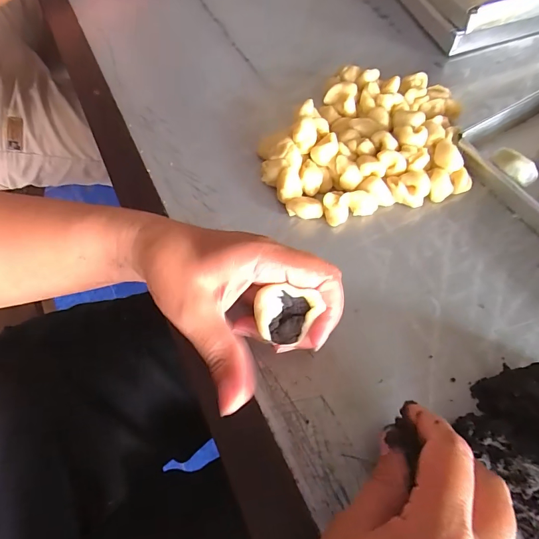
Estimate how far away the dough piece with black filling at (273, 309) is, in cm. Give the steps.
Edge pixels: (253, 310), (325, 310)
Real size ~ 4.6 cm
Size in the image = 325 - 253 = 72 px
Focal length ~ 370 px
Depth = focal length * real size / size in the image = 370 * 4.6 / 72 = 23.6 cm
